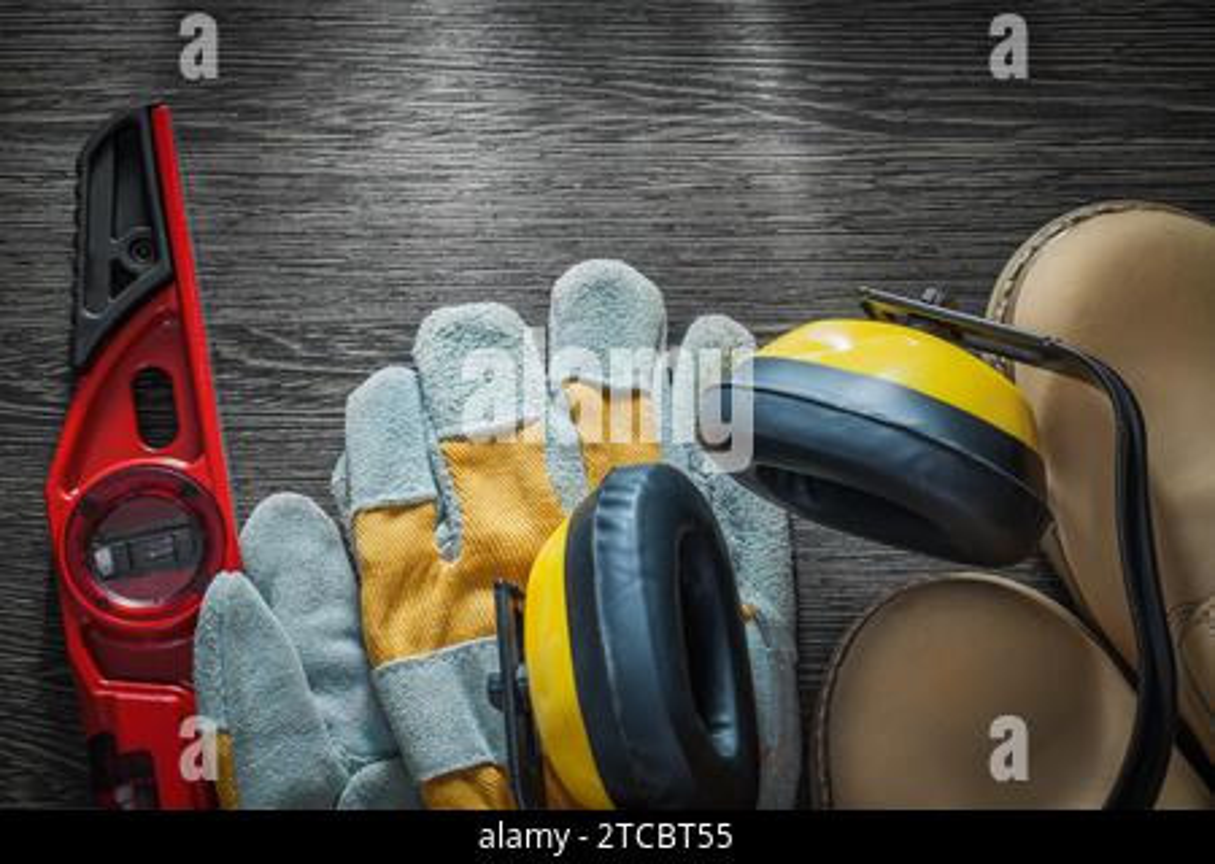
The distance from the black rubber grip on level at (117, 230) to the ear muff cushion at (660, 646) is 25.3 centimetres.
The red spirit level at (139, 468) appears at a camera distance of 68.5 centimetres.
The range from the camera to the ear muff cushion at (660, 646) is 55.4 centimetres.
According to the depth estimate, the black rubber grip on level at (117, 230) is 69.8 centimetres from the camera.
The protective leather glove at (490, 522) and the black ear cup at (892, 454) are 15.1 centimetres apart.
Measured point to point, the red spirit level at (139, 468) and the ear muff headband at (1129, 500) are 30.6 centimetres apart.
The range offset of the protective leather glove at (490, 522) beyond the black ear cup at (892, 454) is 10.2 centimetres.
